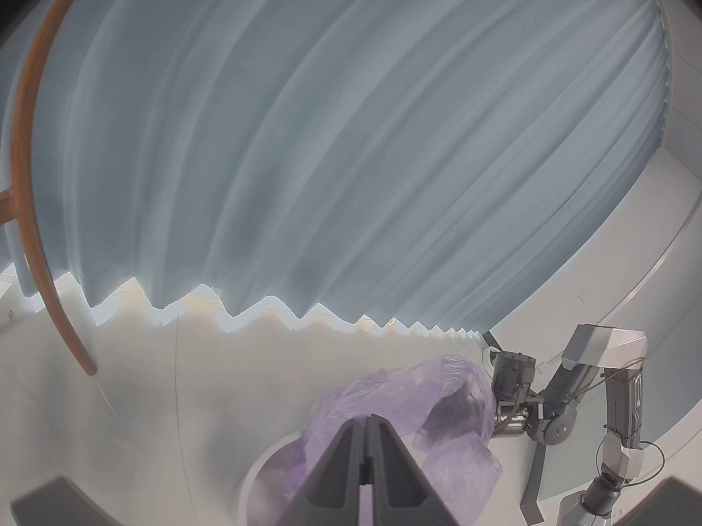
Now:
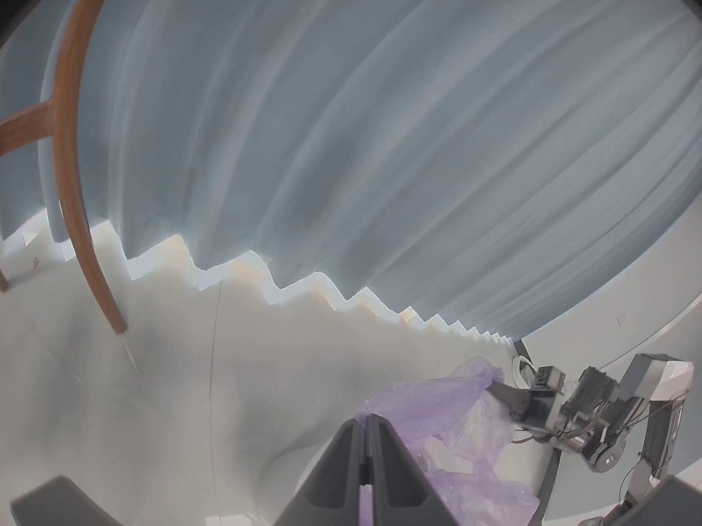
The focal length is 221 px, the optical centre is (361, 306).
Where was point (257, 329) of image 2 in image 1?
[216, 357]
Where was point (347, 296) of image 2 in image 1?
[300, 315]
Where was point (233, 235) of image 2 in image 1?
[181, 273]
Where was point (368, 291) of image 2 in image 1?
[321, 307]
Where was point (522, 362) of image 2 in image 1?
[493, 352]
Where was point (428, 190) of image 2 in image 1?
[357, 207]
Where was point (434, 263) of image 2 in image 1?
[379, 273]
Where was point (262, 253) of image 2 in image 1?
[213, 285]
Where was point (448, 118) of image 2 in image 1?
[365, 138]
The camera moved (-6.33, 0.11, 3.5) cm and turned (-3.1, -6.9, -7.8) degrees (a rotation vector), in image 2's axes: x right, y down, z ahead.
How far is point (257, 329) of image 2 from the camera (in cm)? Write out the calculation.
In image 1: (216, 357)
Lens distortion: too large to triangulate
Depth ≈ 46.2 cm
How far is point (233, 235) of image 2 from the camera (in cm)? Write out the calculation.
In image 1: (181, 273)
Lens distortion: too large to triangulate
Depth ≈ 38.2 cm
